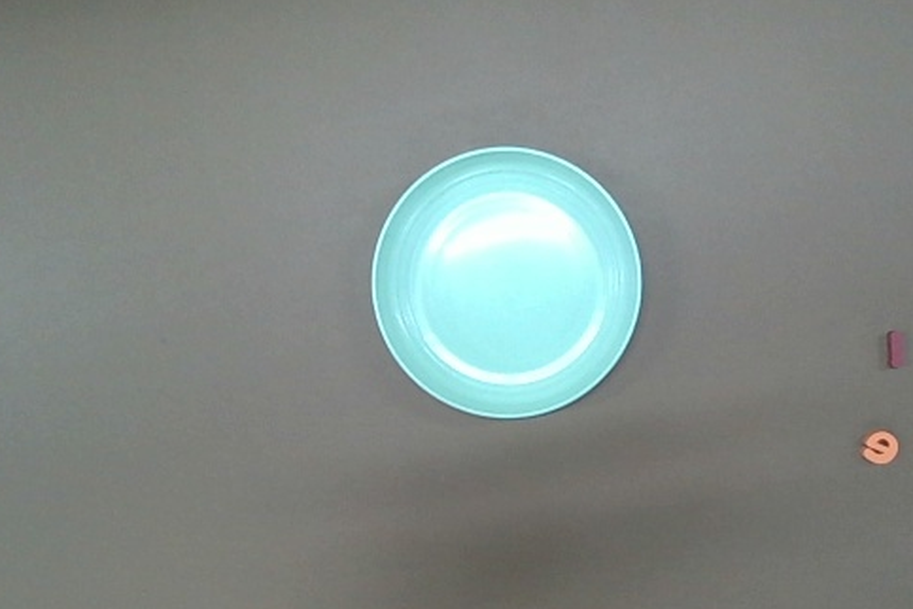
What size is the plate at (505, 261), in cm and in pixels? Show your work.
Physical span ≈ 19.6 cm
Opposite edges: (506, 148), (506, 417)
Span in pixels = 417 − 148 = 269 px
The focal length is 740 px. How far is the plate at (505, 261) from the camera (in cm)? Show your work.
Depth = focal length × physical span ÷ span in pixels = 740 × 19.6 ÷ 269 = 53.9 cm
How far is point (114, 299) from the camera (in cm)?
56.8
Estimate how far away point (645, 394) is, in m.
0.567
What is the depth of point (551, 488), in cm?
57.6
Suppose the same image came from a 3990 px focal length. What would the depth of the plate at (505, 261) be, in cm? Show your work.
Depth = focal length × physical span ÷ span in pixels = 3990 × 19.6 ÷ 269 = 290.7 cm
